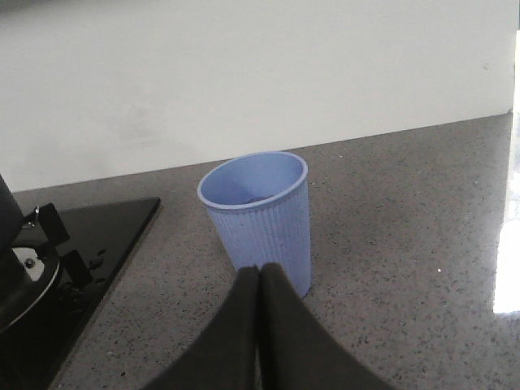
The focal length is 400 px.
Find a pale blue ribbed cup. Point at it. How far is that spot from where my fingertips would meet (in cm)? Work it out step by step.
Where the fingertips would meet: pixel (265, 294), depth ≈ 11.7 cm
Pale blue ribbed cup: pixel (257, 205), depth ≈ 25.4 cm
Forward = object depth − fingertip depth = 25.4 − 11.7 = 13.7 cm
Right of the fingertips ≈ -0.5 cm
Down from the fingertips ≈ -2.0 cm
Total distance = √(forward² + right² + down²) = √(13.7² + (-0.5)² + (-2.0)²) = 13.9 cm
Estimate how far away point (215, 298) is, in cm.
34.5
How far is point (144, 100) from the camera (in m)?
0.57
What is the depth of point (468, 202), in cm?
38.4
